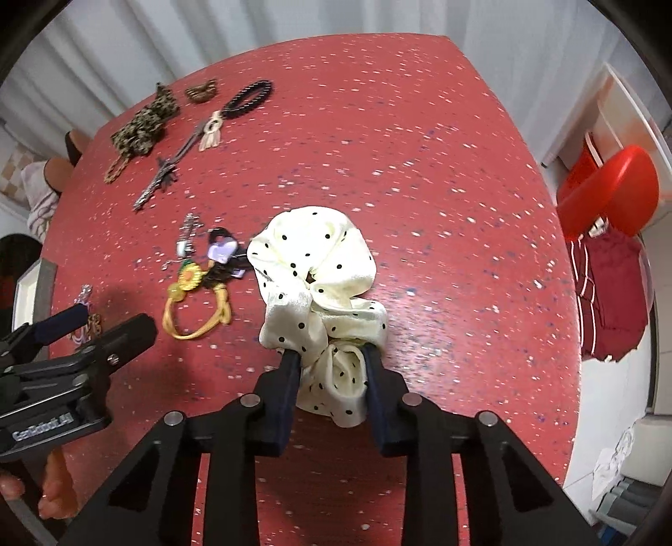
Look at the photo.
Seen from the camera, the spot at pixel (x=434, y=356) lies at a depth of 131 mm.
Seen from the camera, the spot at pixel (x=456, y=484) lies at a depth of 107 mm.
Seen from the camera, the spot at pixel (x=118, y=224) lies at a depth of 204 mm.
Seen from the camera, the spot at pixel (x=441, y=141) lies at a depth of 167 mm.
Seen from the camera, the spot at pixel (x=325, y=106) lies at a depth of 194 mm.
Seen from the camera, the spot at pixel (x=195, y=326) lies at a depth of 156 mm.
